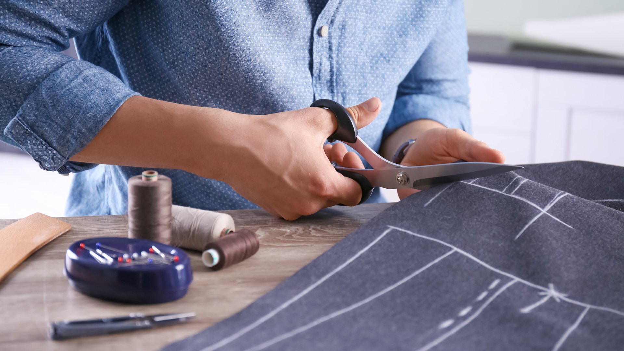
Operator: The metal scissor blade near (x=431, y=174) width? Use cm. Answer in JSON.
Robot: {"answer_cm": 2.2}
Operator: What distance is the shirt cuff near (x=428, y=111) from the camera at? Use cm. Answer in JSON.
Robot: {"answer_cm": 111.8}
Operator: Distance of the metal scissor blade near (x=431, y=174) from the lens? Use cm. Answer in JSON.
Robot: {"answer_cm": 86.5}
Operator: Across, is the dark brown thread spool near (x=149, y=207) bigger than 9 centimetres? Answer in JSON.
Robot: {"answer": false}
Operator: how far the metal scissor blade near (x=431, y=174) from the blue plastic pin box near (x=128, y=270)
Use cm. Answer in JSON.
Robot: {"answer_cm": 33.7}
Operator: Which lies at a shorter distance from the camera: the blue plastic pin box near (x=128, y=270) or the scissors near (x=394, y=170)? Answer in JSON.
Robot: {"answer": "blue plastic pin box"}
